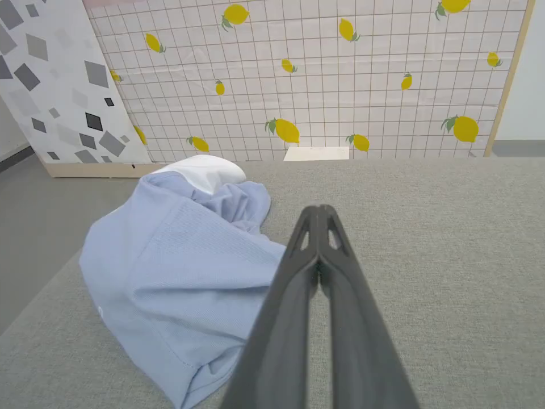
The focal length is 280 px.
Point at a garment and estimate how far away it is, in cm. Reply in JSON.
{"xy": [180, 260], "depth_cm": 19.9}
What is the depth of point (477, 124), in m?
0.881
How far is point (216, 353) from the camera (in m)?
0.198
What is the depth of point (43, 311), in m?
0.274
